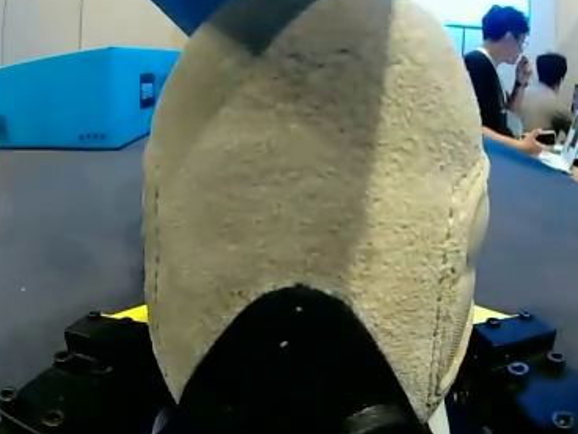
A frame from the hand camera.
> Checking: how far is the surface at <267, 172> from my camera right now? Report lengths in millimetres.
52 mm
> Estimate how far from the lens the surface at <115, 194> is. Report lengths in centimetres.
27.2 cm
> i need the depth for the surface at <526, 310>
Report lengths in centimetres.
14.0 cm
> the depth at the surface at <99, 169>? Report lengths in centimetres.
33.6 cm
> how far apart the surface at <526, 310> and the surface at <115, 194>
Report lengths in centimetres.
32.0 cm
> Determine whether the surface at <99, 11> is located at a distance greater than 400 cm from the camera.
Nope
